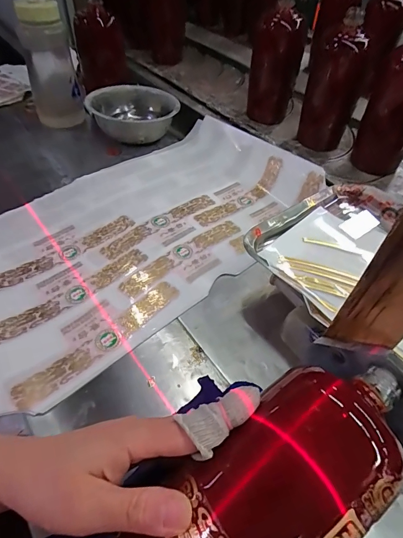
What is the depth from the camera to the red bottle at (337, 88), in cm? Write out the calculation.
Opposite edges: (355, 6), (317, 152)
True size across the line of sight ≈ 24.3 cm
Size in pixels = √((355 - 317)² + (152 - 6)²) = 151 px
Focal length ≈ 340 px
Distance from the camera = focal length × true size / size in pixels = 340 × 24.3 / 151 = 54.7 cm
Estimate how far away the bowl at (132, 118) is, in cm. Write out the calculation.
Opposite edges: (84, 107), (180, 107)
True size across the line of sight ≈ 17.4 cm
Size in pixels = 180 - 84 = 96 px
Distance from the camera = focal length × true size / size in pixels = 340 × 17.4 / 96 = 61.6 cm
